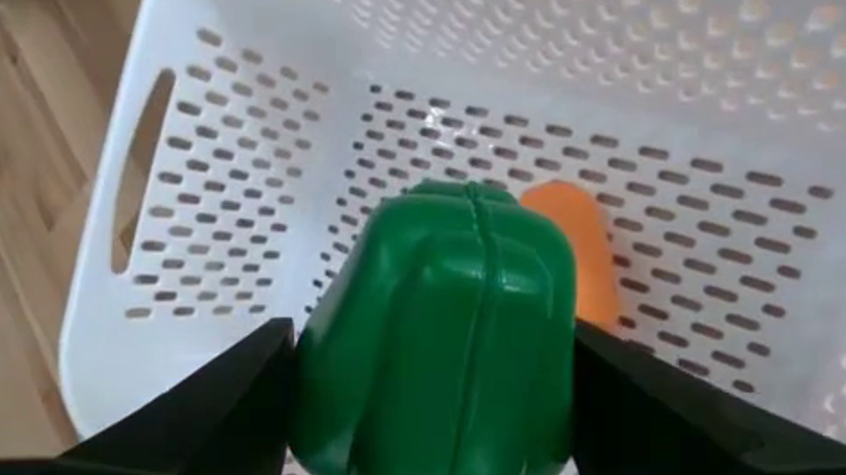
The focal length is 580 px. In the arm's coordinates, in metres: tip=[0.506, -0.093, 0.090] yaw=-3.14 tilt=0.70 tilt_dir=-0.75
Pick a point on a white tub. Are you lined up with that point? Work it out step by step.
White tub: pixel (794, 83)
Spot straight below the gripper: (431, 341)
Offset right in the picture ≈ 0.063 m
Offset up in the picture ≈ 0.056 m
Picture right, in the arm's axes = (cos(yaw), sin(yaw)) = (cos(-3.14), sin(-3.14)) = (-1.000, -0.002)
Picture up, in the arm's axes = (-sin(yaw), cos(yaw)) = (0.002, -1.000)
Move = offset right × picture right + offset up × picture up = 0.063 × (-1.000, -0.002) + 0.056 × (0.002, -1.000) = (-0.063, -0.056) m
Target = tip + move = (0.506, -0.093) + (-0.063, -0.056) = (0.443, -0.149) m
Length of the move = √((-0.063)² + (-0.056)²) = 0.084 m
Lined up (within 0.02 m)? 0.084 ≥ 0.02, so no
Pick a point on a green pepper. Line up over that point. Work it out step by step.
Green pepper: pixel (440, 355)
Spot straight below the gripper: (431, 341)
Offset right in the picture ≈ 0.014 m
Offset up in the picture ≈ 0.000 m
Picture right, in the arm's axes = (cos(yaw), sin(yaw)) = (cos(-3.14), sin(-3.14)) = (-1.000, -0.002)
Picture up, in the arm's axes = (-sin(yaw), cos(yaw)) = (0.002, -1.000)
Move = offset right × picture right + offset up × picture up = 0.014 × (-1.000, -0.002) + 0.000 × (0.002, -1.000) = (-0.014, 0.000) m
Target = tip + move = (0.506, -0.093) + (-0.014, 0.000) = (0.492, -0.093) m
Length of the move = √((-0.014)² + 0.000²) = 0.014 m
Lined up already (within 0.02 m)? 0.014 < 0.02, so yes
